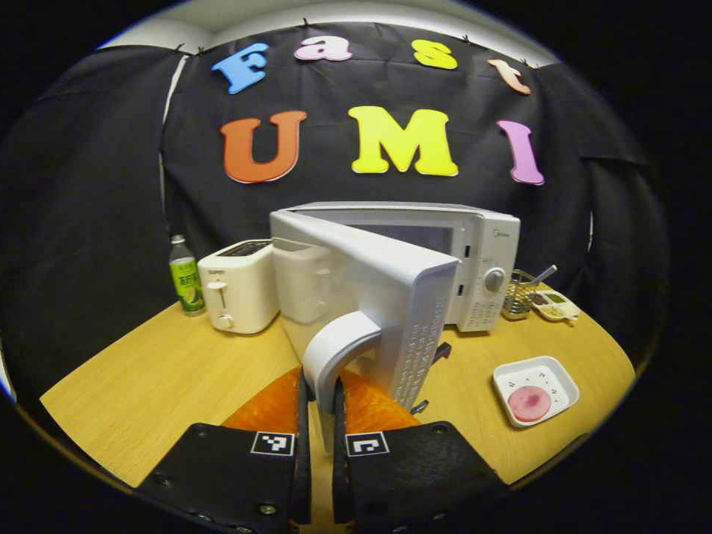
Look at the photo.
Range to the point at (471, 274)? about 369 mm
Need the camera-distance difference: the point at (130, 233) minus the point at (515, 285). about 70 mm
What is the distance between the camera and the point at (517, 222)? about 312 mm
